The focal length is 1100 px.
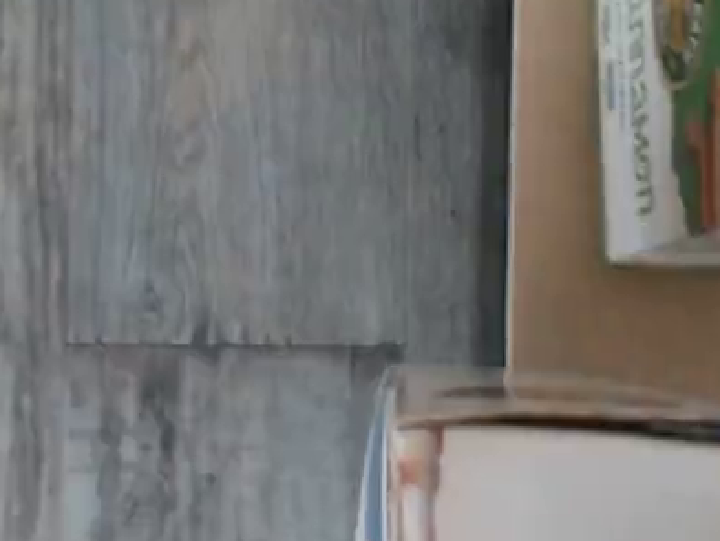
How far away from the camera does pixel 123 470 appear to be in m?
0.423

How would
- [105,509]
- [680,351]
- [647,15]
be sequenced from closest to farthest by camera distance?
[647,15], [680,351], [105,509]

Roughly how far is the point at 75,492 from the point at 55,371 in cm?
4.7

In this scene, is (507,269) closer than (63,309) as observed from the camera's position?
Yes

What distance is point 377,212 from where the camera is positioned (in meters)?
0.436

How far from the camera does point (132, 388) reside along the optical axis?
1.398 feet

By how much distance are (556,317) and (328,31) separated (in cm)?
15.9

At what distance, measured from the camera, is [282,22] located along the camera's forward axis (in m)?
0.442

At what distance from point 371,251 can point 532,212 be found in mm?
92

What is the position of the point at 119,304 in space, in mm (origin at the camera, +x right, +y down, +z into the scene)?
(-93, 13, 429)

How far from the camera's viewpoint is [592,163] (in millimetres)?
361

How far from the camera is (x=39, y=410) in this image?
16.70 inches

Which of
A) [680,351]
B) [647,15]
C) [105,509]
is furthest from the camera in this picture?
[105,509]

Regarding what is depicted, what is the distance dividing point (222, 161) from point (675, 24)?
0.205 m

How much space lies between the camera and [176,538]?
1.383 ft

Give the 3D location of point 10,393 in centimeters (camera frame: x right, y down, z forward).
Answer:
(-13.4, 4.7, 42.5)

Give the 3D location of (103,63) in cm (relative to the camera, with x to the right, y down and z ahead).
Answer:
(-10.1, -8.1, 43.8)

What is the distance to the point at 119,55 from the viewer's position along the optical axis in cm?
43.8

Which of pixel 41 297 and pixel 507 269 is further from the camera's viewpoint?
pixel 41 297

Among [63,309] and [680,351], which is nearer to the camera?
[680,351]

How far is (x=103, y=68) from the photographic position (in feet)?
1.436

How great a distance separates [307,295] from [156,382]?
0.068 meters
